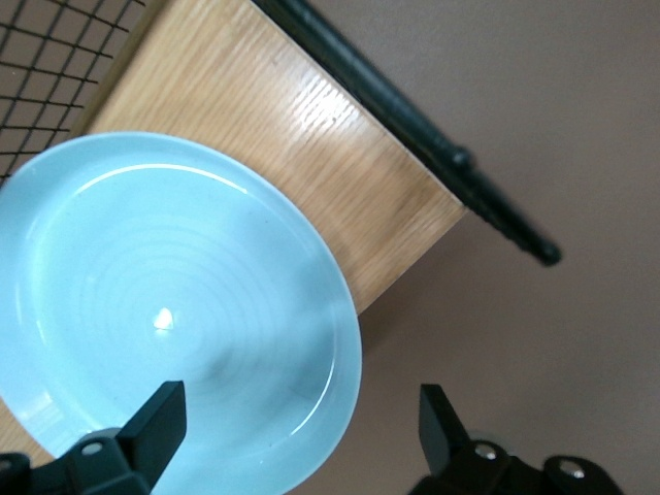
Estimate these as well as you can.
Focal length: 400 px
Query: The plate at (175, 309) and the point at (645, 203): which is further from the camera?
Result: point at (645, 203)
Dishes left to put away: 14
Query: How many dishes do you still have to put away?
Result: 14 dishes
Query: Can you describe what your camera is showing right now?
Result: A glossy light blue plate sits on a light wooden surface, with a black bar running along the wood's edge and a dark wire grid in the top left corner. Two black gripper fingers reach in from the bottom, and the one on the left overlaps the plate. The rest of the background is a plain brownish grey.
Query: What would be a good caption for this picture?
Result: A robot gripper reaches toward a pale blue plate on a wooden surface.
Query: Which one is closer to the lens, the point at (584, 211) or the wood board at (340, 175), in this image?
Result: wood board at (340, 175)
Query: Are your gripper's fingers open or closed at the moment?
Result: They are open, with a wide gap between them.
